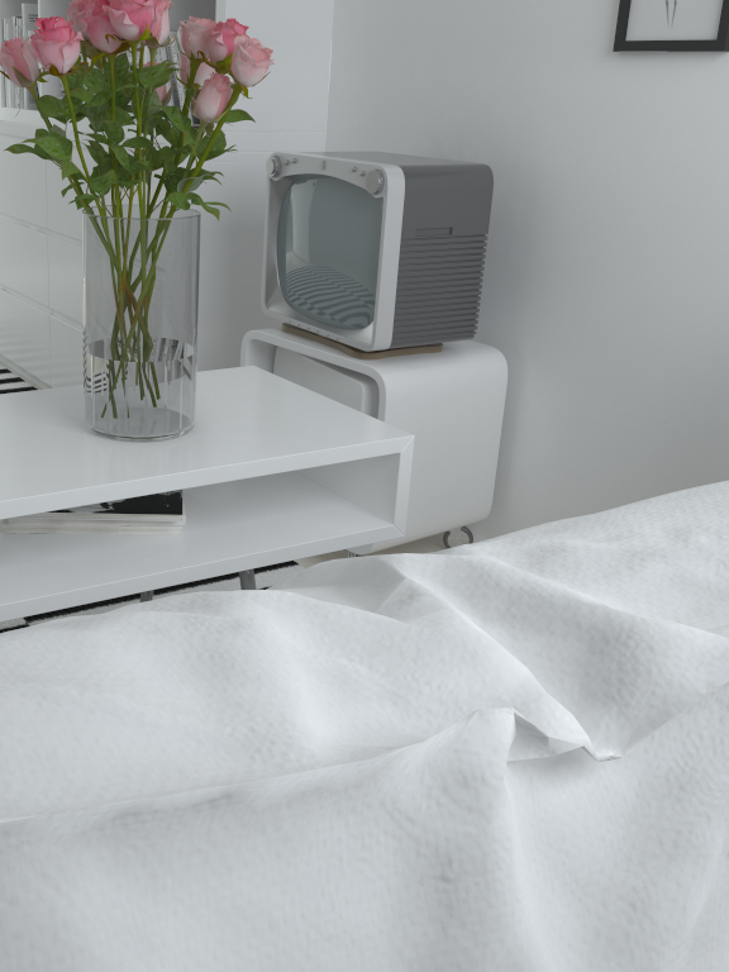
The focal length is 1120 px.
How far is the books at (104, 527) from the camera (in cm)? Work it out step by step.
Endpoints: (2, 525), (185, 525)
Physical size ~ 27.8 cm
Size in the image = 185 - 2 = 183 px
Depth = focal length * physical size / size in the image = 1120 * 27.8 / 183 = 170.1 cm
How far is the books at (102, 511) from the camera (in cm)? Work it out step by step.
Endpoints: (7, 521), (181, 496)
Physical size ~ 26.5 cm
Size in the image = sqrt((181 - 7)**2 + (521 - 496)**2) = 176 px
Depth = focal length * physical size / size in the image = 1120 * 26.5 / 176 = 168.6 cm
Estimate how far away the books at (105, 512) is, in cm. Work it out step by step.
Endpoints: (7, 520), (183, 518)
Physical size ~ 26.6 cm
Size in the image = sqrt((183 - 7)**2 + (520 - 518)**2) = 176 px
Depth = focal length * physical size / size in the image = 1120 * 26.6 / 176 = 169.3 cm
